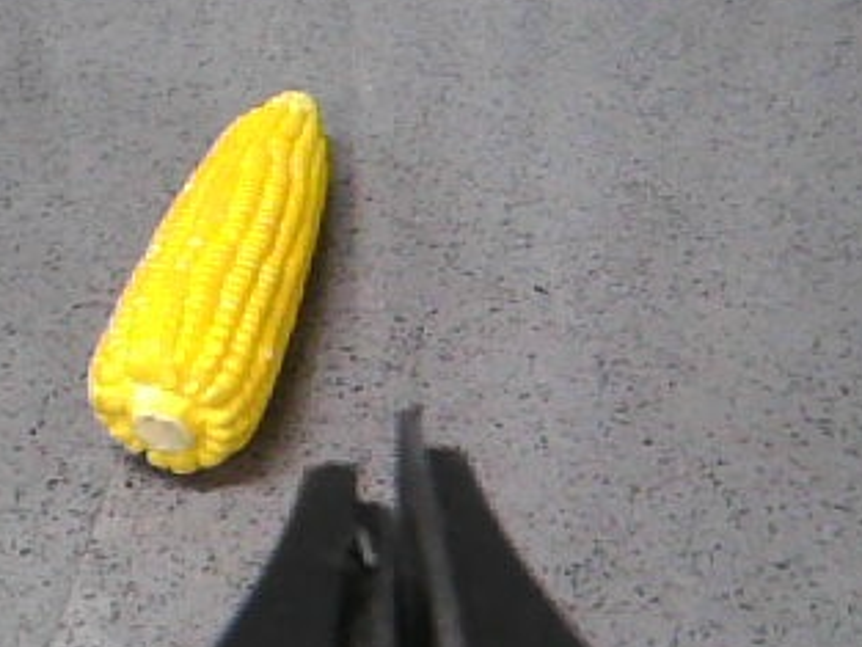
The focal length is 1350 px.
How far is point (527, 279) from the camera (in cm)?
46.4
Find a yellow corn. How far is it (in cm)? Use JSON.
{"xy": [185, 367], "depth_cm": 36.7}
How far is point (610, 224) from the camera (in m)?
0.490
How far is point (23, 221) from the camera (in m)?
0.494
